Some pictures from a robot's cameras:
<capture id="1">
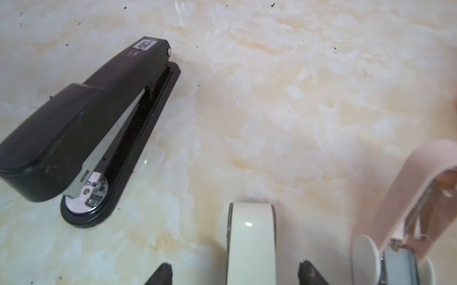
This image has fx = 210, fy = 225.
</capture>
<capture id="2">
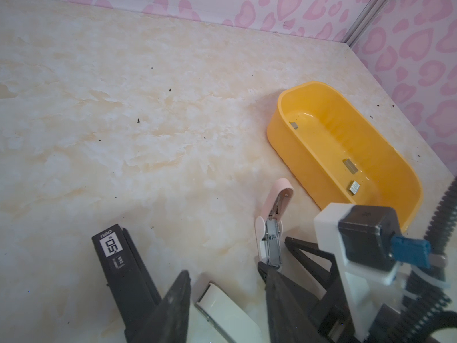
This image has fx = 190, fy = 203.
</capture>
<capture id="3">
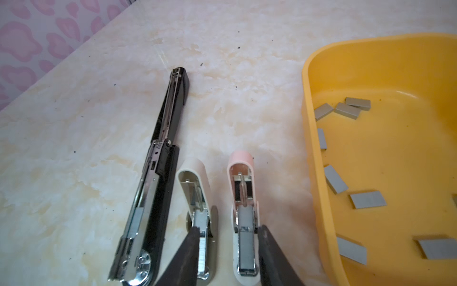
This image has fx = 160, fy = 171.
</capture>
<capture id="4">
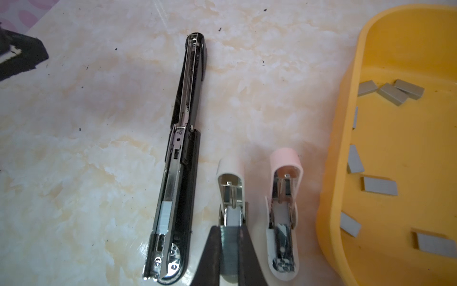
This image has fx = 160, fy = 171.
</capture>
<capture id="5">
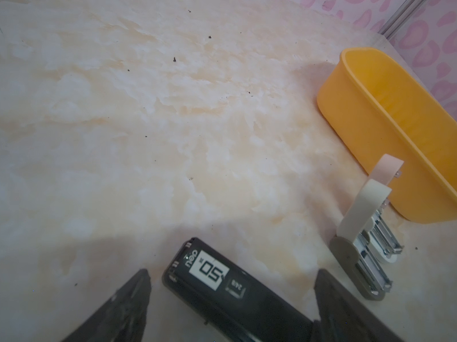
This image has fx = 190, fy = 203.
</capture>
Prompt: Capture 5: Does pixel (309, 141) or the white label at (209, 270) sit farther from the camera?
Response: pixel (309, 141)

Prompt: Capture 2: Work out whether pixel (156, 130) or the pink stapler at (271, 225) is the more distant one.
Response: pixel (156, 130)

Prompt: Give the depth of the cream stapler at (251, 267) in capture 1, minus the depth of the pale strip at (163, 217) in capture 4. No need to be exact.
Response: -6 centimetres

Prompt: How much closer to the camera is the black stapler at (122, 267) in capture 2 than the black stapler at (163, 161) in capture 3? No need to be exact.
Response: 3 centimetres

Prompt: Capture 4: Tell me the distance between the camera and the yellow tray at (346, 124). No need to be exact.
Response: 12 centimetres

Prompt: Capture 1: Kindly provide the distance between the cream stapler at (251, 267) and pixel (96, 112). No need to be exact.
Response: 12 centimetres

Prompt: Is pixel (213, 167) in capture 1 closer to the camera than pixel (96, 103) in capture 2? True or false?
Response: true

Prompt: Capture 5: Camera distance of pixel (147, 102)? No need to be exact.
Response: 19 centimetres

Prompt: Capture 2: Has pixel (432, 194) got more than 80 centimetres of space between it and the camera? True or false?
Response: false

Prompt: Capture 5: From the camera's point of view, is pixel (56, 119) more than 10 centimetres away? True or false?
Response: true

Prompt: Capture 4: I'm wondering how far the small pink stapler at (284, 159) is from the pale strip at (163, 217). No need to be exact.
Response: 12 centimetres

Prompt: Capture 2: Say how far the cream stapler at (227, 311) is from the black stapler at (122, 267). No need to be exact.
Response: 10 centimetres

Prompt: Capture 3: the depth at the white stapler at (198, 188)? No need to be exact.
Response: 15 centimetres

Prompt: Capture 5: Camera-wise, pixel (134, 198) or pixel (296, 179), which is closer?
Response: pixel (134, 198)

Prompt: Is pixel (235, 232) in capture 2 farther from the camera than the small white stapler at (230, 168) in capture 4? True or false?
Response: true

